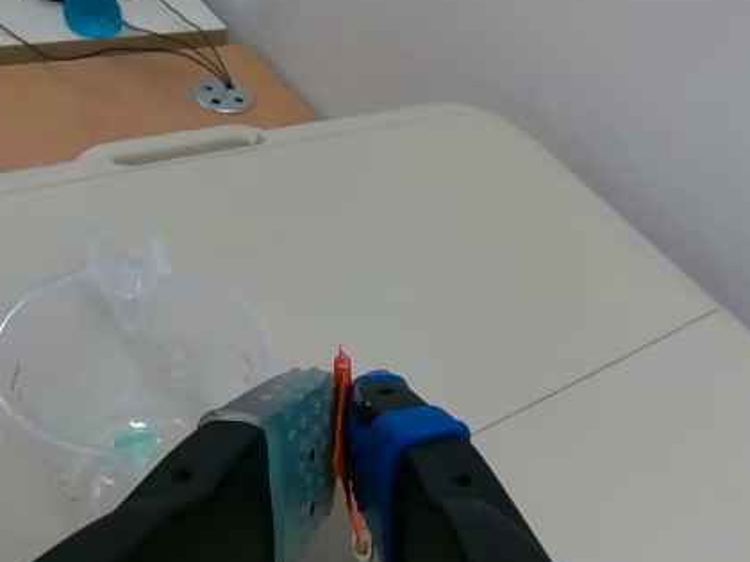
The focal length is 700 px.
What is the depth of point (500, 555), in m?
0.075
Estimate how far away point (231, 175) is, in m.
0.450
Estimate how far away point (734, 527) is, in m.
0.379
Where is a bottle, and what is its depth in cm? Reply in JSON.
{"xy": [91, 13], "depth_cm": 88.0}
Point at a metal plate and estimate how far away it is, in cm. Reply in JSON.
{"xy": [211, 93], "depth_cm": 89.0}
